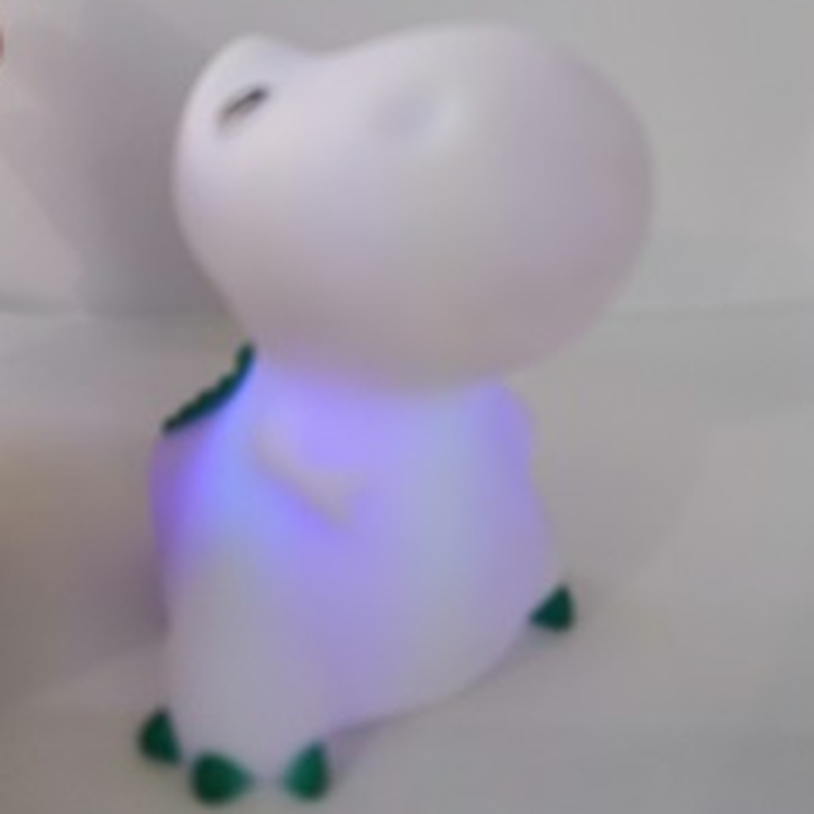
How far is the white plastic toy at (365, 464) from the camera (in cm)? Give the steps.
Edge pixels: (365, 42), (317, 797)
Physical size ≈ 15.1 cm
Size in pixels = sqrt((365 - 317)^2 + (797 - 42)^2) = 757 px
Focal length ≈ 1200 px
Distance = focal length * physical size / size in pixels = 1200 * 15.1 / 757 = 23.9 cm
